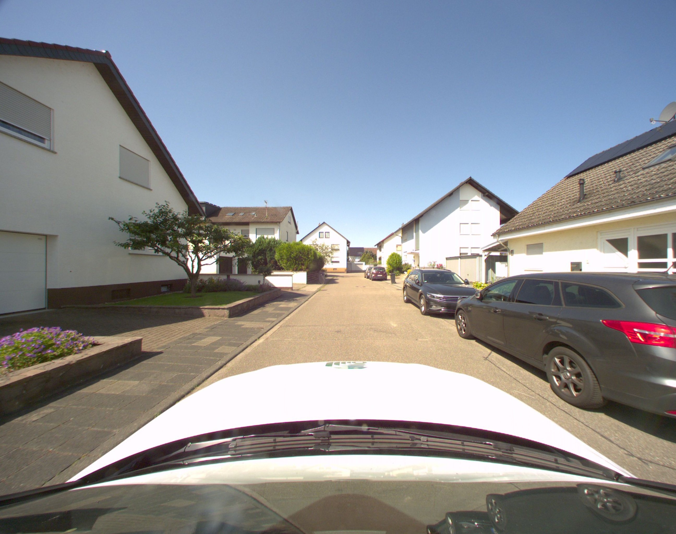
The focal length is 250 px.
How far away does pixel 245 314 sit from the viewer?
8171 mm

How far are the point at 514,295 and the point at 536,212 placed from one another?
11462mm

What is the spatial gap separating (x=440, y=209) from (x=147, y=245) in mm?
28081

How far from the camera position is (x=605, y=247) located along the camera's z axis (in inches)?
354

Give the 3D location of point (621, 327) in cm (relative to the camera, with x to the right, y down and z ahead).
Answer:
(266, 59, 241)

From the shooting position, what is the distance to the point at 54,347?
3370mm

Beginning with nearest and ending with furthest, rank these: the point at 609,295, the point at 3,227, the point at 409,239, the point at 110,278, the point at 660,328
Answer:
the point at 660,328, the point at 609,295, the point at 3,227, the point at 110,278, the point at 409,239

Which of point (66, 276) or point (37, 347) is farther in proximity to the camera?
point (66, 276)

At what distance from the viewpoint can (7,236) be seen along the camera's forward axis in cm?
658

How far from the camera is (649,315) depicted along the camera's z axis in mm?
2308

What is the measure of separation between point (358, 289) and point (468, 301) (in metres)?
12.2

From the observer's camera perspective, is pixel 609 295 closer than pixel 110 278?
Yes

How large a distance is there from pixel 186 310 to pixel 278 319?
2.74 m

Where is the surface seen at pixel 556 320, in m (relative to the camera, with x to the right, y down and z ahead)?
(2.64, 0.66, 3.12)

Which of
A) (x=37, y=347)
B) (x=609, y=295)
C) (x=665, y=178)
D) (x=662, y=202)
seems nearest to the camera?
(x=609, y=295)

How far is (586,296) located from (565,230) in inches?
392

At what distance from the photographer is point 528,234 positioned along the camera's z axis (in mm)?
11821

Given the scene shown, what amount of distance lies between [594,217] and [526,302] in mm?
8060

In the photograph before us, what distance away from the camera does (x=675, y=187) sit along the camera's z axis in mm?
6615

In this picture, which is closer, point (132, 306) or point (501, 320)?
point (501, 320)

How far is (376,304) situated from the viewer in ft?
33.1

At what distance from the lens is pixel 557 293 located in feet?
10.5

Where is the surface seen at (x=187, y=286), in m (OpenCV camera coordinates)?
(-7.25, 0.96, 11.85)
